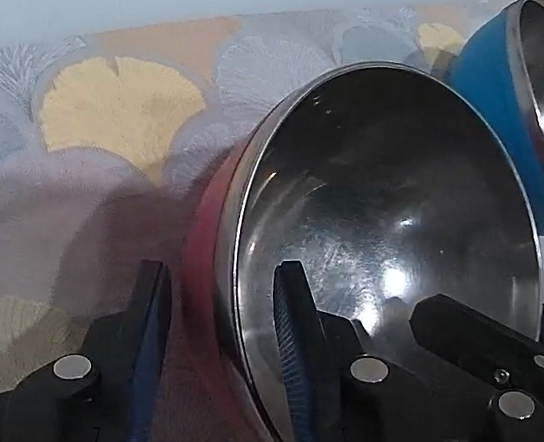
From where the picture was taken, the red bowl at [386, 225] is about 17.9 centimetres away.
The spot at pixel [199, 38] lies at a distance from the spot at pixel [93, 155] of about 6.3 centimetres.
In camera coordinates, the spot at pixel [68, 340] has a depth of 13.0 centimetres.
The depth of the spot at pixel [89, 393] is 7.4 centimetres.
